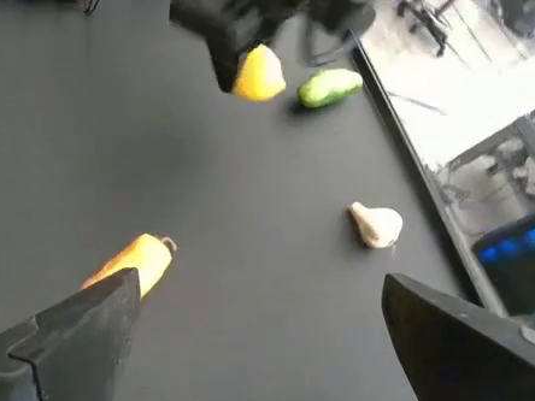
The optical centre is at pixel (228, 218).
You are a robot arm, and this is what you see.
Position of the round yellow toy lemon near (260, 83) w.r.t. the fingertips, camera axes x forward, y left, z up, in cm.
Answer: 26.7, -1.9, 15.0
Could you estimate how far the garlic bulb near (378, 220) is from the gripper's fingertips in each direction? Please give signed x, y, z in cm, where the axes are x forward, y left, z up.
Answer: 34.9, -16.4, 1.7
